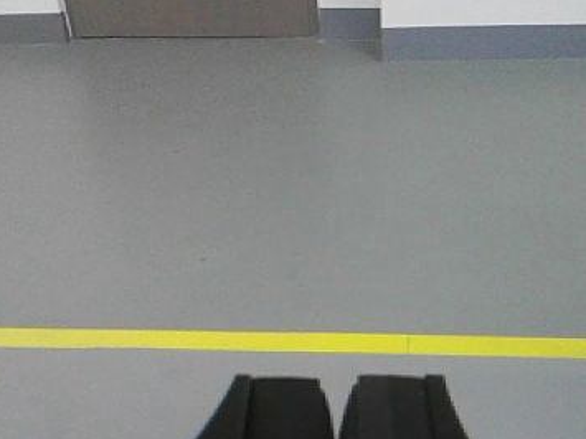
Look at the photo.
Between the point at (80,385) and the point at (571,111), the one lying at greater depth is the point at (571,111).
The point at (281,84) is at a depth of 2.57 meters.
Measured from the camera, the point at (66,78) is 2.77 meters away.
